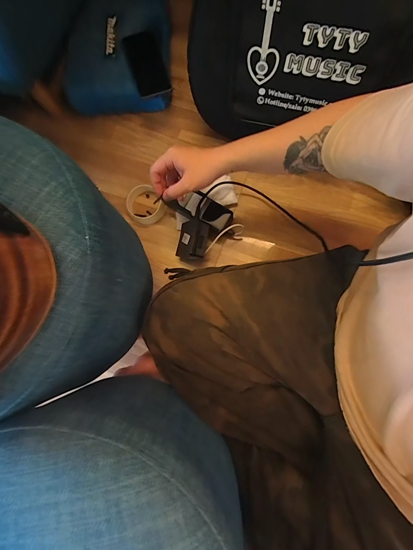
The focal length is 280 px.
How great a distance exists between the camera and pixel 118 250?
1.147ft

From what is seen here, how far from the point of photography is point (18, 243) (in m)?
0.21

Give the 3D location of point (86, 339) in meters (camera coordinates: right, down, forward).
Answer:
(-0.129, 0.070, 0.300)

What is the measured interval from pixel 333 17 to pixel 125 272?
455 mm

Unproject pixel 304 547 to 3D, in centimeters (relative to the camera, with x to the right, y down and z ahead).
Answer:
(12.9, 35.9, 36.7)

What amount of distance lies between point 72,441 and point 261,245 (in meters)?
0.50

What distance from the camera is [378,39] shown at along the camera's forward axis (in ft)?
1.30

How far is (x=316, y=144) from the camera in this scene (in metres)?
0.39

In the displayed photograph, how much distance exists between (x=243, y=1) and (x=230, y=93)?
5.10 inches

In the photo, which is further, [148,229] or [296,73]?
[148,229]

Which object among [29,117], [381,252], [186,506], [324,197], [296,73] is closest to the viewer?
[186,506]

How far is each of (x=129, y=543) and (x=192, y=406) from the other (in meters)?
0.20

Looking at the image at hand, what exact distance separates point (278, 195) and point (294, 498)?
1.829 feet

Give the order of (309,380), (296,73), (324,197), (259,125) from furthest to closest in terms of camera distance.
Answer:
(324,197)
(259,125)
(296,73)
(309,380)

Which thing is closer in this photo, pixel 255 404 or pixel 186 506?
pixel 186 506

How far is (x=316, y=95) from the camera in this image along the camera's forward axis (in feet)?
1.59

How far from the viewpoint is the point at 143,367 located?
0.51 metres

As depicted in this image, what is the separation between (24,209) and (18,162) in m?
0.05

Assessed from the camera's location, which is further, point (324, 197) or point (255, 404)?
point (324, 197)

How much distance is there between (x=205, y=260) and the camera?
2.091 feet

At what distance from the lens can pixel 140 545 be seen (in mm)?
215

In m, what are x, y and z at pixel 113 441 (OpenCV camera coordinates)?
(-0.083, 0.149, 0.250)

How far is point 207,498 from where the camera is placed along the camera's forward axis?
0.25 meters
